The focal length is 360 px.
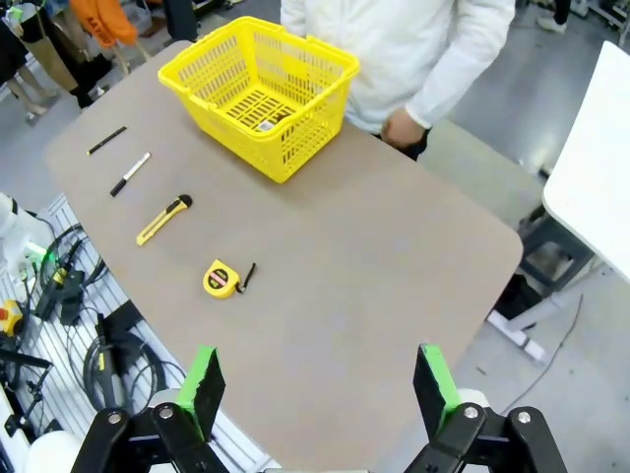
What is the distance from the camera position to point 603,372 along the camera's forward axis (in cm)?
126.6

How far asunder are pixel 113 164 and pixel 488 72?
238.6 centimetres

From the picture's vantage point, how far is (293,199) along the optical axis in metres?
0.691

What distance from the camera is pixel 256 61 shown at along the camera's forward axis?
77.6 centimetres

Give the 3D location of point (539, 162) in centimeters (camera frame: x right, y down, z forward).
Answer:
(132.6, -48.6, 178.7)

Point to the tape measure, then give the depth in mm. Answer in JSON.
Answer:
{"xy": [221, 279], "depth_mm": 609}

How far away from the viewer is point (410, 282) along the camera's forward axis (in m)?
0.603

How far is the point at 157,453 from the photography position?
3.68 inches

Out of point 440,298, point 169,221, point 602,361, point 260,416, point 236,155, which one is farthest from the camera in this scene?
point 602,361

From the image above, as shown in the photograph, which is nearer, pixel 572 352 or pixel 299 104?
pixel 299 104

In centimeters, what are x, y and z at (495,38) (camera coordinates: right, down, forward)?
(33.7, -38.4, 53.2)

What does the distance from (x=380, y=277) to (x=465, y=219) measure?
20.7 cm

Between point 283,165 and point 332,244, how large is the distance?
170 mm

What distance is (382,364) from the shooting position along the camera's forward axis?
1.799 feet

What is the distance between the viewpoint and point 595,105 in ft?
2.603

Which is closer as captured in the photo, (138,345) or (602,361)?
(138,345)

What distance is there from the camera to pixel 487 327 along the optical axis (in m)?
1.441

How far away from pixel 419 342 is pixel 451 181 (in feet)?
4.611
